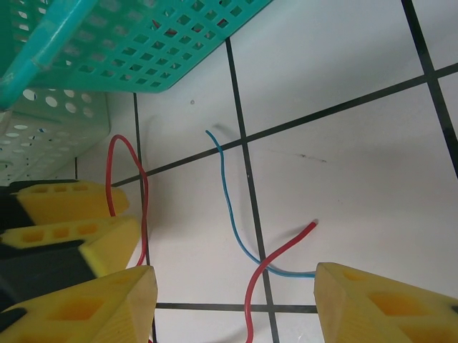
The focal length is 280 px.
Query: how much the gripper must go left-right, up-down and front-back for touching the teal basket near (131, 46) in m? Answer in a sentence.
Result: The gripper-frame move from the fingertips to the teal basket near (131, 46) is 0.055 m left, 0.067 m up and 0.098 m forward.
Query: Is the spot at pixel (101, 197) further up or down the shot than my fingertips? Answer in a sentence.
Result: In the shot, the spot at pixel (101, 197) appears further up.
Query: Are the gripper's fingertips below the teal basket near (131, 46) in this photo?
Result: Yes.
